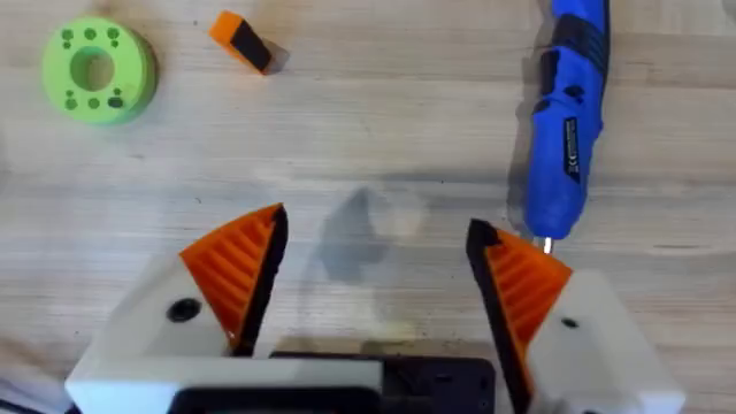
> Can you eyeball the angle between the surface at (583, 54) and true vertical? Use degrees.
~81°
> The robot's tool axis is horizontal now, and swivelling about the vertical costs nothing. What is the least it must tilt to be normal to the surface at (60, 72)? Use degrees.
~89°
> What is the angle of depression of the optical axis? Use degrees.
~87°
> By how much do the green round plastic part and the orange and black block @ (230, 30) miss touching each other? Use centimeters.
~8 cm
